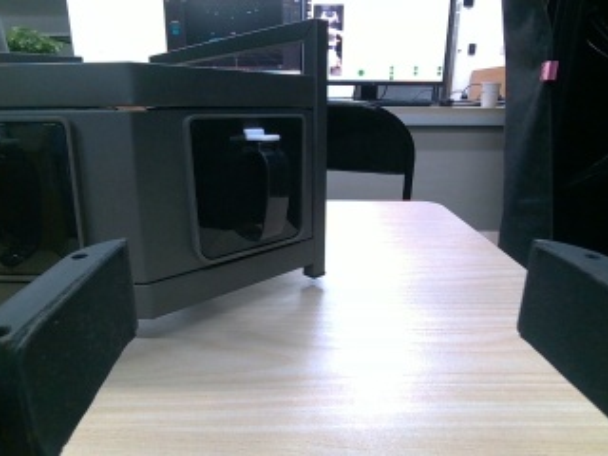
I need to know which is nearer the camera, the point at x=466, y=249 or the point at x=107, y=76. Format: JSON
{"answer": "point at x=107, y=76"}
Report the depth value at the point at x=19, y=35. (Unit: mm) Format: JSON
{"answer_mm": 3421}
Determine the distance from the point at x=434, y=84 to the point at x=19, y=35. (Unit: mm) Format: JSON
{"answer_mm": 3562}
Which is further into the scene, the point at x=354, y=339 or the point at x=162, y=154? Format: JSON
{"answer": "point at x=354, y=339"}
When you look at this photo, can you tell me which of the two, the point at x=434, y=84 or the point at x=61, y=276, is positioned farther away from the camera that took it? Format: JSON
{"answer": "point at x=434, y=84"}
